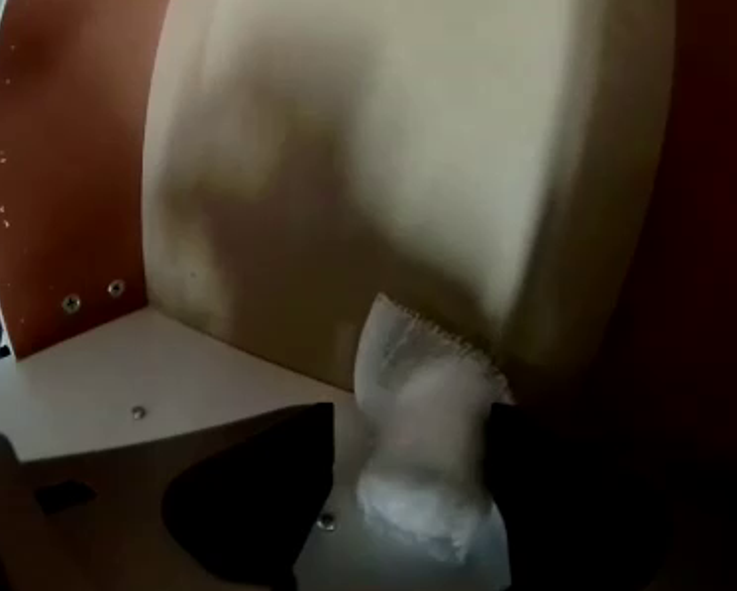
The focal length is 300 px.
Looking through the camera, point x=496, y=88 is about 8.7 cm away.
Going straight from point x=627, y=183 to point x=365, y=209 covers 10.4 cm.
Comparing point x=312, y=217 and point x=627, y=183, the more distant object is point x=312, y=217.
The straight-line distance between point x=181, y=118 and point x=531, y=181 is 18.3 cm.
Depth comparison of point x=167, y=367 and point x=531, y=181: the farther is point x=167, y=367.
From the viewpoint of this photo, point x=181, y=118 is 14.1 cm away.
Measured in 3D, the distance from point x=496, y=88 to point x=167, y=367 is 21.0 cm.
